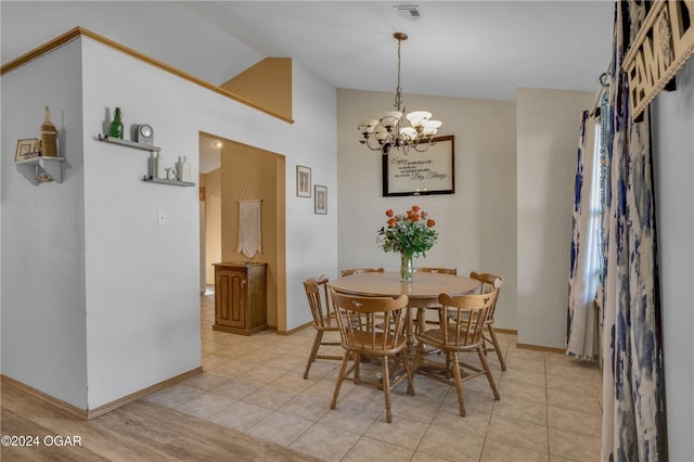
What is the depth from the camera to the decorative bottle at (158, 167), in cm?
287.3
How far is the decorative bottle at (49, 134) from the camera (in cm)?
254.2
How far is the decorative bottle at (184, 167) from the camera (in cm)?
309.6
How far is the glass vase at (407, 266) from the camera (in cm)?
332.6
